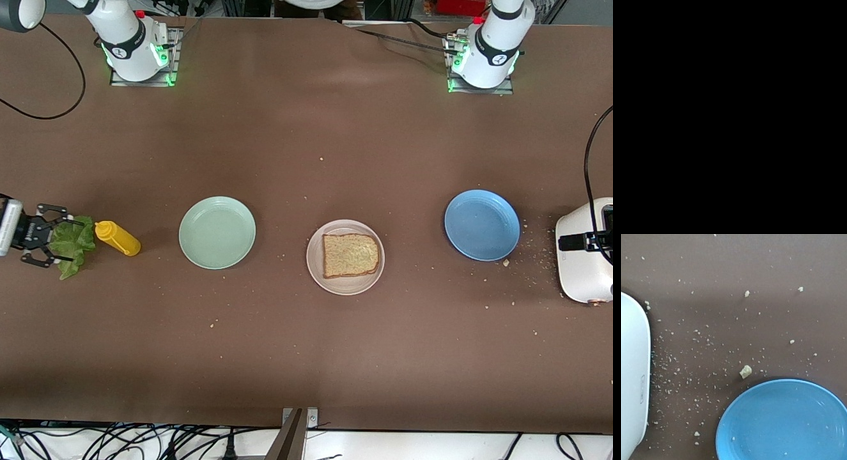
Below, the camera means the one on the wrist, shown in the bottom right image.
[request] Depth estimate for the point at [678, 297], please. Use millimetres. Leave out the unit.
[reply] 421
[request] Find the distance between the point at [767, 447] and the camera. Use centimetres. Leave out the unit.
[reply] 47
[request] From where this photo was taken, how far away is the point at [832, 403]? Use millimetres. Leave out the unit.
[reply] 432
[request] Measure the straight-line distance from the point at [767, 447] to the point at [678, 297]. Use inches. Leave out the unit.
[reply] 10
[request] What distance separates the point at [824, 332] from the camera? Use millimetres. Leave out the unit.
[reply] 425
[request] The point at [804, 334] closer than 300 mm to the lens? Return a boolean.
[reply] false
